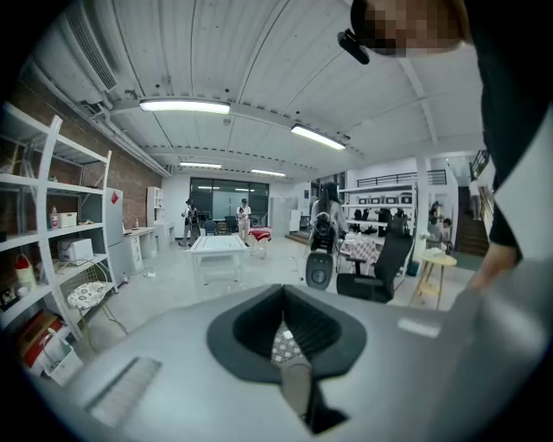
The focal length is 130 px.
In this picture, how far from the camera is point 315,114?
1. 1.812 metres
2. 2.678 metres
1.

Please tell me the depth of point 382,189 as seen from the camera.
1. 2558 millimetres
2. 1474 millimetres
1.

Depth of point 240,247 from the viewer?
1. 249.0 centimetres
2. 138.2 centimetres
2.

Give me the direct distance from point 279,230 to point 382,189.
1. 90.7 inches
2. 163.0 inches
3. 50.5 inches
2.

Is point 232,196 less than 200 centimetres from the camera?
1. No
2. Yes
1.

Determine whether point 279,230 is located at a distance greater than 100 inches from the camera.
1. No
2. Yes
2.

